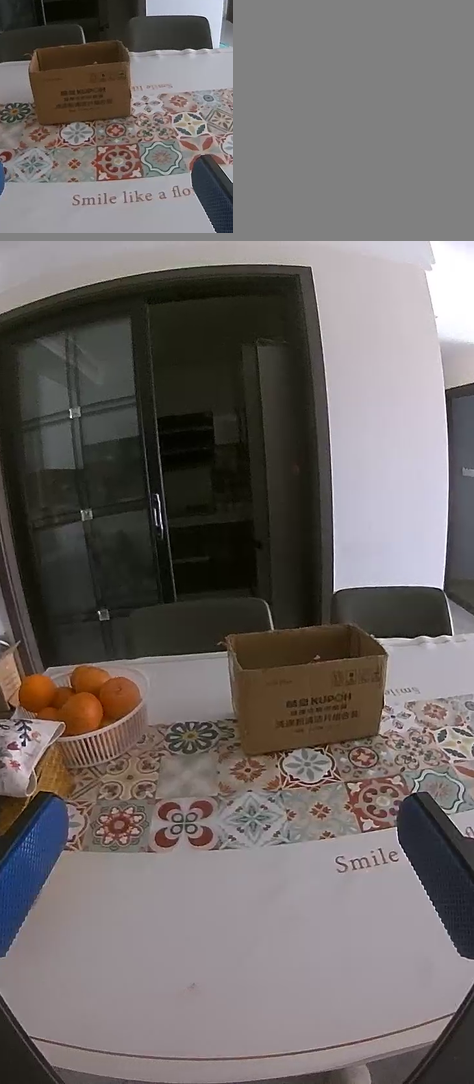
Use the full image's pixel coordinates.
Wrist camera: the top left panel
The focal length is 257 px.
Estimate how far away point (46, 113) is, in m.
0.610
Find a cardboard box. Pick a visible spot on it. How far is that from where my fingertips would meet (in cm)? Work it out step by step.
Where the fingertips would meet: pixel (99, 158), depth: about 12.9 cm
Cardboard box: pixel (80, 85), depth: about 57.7 cm
Ahead = object depth - fingertip depth = 57.7 - 12.9 = 44.8 cm
Right of the fingertips: about -3.8 cm
Down from the fingertips: about -4.0 cm
Distance = sqrt(ahead^2 + right^2 + down^2) = sqrt(44.8^2 + (-3.8)^2 + (-4.0)^2) = 45.1 cm
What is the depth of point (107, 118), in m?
0.635
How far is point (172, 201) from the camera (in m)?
0.418
